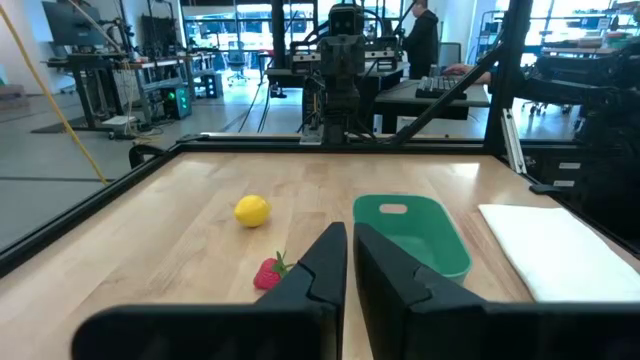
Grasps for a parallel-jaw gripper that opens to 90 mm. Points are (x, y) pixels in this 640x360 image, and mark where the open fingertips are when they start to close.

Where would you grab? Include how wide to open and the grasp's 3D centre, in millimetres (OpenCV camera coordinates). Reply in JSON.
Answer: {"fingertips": [[222, 223], [284, 216]], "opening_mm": 83, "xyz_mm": [-93, 50, 440]}

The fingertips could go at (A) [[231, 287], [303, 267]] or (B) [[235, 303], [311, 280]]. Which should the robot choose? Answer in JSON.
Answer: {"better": "A", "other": "slips"}

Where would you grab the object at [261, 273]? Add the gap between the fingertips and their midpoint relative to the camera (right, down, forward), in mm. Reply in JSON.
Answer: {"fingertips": [[246, 297], [292, 261]], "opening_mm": 69, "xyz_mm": [-53, 98, 335]}

